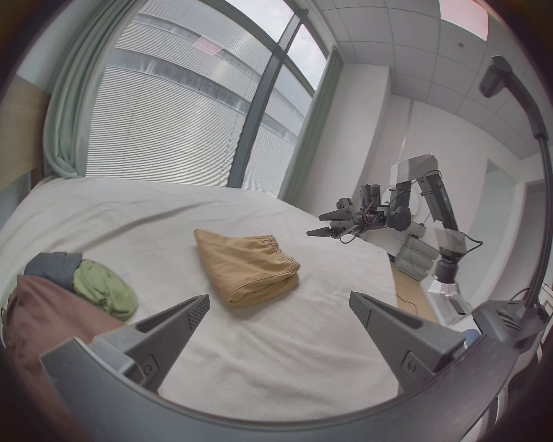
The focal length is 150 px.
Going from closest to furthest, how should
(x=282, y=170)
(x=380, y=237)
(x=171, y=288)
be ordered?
(x=171, y=288) < (x=282, y=170) < (x=380, y=237)

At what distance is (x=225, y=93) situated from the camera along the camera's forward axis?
1017 millimetres

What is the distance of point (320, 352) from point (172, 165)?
4.479 ft

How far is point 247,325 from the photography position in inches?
9.40

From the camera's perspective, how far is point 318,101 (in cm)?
166.0

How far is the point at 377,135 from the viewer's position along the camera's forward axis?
178.1 cm

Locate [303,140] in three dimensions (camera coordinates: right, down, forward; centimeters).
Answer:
(35.9, -106.1, 180.4)

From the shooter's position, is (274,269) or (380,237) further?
(380,237)

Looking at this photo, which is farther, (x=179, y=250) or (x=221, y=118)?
(x=221, y=118)

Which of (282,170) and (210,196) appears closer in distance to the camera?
(210,196)

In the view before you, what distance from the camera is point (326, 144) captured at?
201.4cm

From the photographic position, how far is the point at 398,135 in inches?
72.61

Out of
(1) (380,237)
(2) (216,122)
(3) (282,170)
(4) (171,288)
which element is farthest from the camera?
(1) (380,237)

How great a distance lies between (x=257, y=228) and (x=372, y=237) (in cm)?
247.2

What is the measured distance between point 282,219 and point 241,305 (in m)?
0.682

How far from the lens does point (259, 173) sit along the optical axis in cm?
170.2

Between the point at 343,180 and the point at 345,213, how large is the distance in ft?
6.240

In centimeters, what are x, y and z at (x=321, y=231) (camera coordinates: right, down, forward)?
(11.3, 2.6, 36.6)

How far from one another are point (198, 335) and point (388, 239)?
114.95 inches

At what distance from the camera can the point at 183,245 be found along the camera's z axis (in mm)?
374

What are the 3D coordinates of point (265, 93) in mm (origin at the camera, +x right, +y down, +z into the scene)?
(-112, -1277, 1198)

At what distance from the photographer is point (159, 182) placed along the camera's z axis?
84.3cm

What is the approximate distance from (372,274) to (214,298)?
0.649 meters
